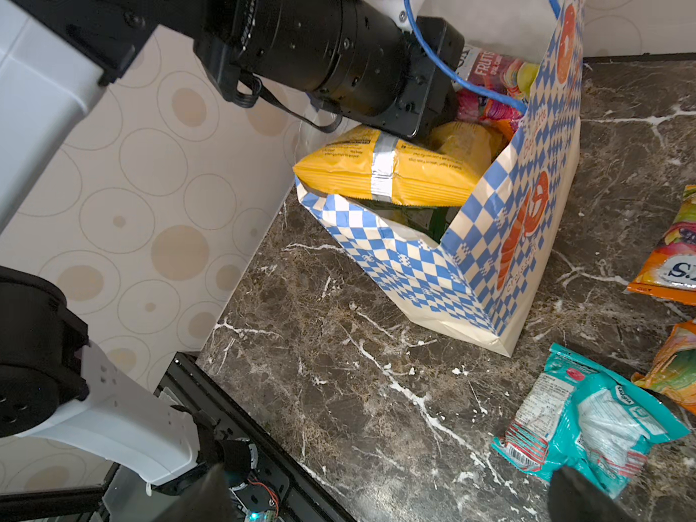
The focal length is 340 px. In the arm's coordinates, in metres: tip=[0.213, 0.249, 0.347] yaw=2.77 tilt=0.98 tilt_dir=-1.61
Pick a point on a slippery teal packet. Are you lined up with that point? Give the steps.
Slippery teal packet: at (589, 422)
Spot straight below the gripper: (526, 474)
Gap right in the picture ≈ 0.069 m
Gap up in the picture ≈ 0.044 m
Picture right, in the arm's axes = (cos(yaw), sin(yaw)) = (cos(2.77), sin(2.77)) = (-0.932, 0.363)
Picture up, in the arm's axes = (-sin(yaw), cos(yaw)) = (-0.363, -0.932)
Move = gap right * picture right + gap up * picture up = 0.069 * (-0.932, 0.363) + 0.044 * (-0.363, -0.932) = (-0.080, -0.016) m
New position = tip + move = (0.213, 0.249) + (-0.080, -0.016) = (0.133, 0.233) m
Length of the move = sqrt((-0.080)^2 + (-0.016)^2) = 0.082 m
Lined up (within 0.02 m)? 0.082 >= 0.02, so no
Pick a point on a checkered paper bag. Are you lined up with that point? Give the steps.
Checkered paper bag: at (463, 283)
Spot straight below the gripper: (526, 474)
Gap right in the picture ≈ -0.002 m
Gap up in the picture ≈ 0.118 m
Picture right, in the arm's axes = (cos(yaw), sin(yaw)) = (cos(2.77), sin(2.77)) = (-0.932, 0.363)
Picture up, in the arm's axes = (-sin(yaw), cos(yaw)) = (-0.363, -0.932)
Move = gap right * picture right + gap up * picture up = -0.002 * (-0.932, 0.363) + 0.118 * (-0.363, -0.932) = (-0.041, -0.111) m
New position = tip + move = (0.213, 0.249) + (-0.041, -0.111) = (0.172, 0.138) m
Length of the move = sqrt((-0.041)^2 + (-0.111)^2) = 0.118 m
Lined up (within 0.02 m)? 0.118 >= 0.02, so no
